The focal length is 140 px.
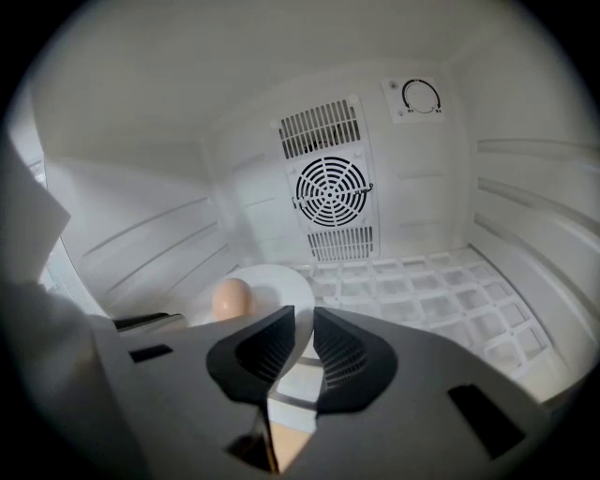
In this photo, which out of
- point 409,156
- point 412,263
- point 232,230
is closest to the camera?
point 409,156

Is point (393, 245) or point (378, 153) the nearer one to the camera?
point (378, 153)

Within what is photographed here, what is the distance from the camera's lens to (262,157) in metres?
0.155

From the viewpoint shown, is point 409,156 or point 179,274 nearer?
point 409,156

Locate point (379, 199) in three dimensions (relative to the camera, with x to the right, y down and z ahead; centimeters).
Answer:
(8.3, -4.2, 14.2)

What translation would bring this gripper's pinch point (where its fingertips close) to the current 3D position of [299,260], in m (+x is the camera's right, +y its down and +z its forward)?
(0.001, -0.020, 0.104)

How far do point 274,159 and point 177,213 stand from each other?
0.136 meters

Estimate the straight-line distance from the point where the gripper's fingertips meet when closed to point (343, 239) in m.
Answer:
0.103

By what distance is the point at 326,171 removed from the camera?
0.139 meters

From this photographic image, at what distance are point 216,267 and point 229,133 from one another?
0.185 meters

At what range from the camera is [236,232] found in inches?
8.41

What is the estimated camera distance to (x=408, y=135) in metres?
0.104

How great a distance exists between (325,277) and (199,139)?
0.274 metres

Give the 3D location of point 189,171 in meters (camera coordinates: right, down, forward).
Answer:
(-0.155, -0.091, 0.152)

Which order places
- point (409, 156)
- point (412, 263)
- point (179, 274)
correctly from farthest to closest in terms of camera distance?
point (412, 263)
point (179, 274)
point (409, 156)

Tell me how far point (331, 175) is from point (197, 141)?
192 millimetres

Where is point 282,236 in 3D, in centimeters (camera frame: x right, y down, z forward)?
(-3.0, -0.2, 19.9)

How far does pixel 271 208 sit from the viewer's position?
18.4 centimetres

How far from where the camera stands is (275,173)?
16.1cm

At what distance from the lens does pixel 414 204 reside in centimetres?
13.3

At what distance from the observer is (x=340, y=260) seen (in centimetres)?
19.2

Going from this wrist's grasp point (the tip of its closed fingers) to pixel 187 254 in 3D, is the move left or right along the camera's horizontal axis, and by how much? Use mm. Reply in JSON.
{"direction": "left", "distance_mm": 139}

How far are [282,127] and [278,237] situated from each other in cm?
14.1

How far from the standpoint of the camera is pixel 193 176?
158 millimetres
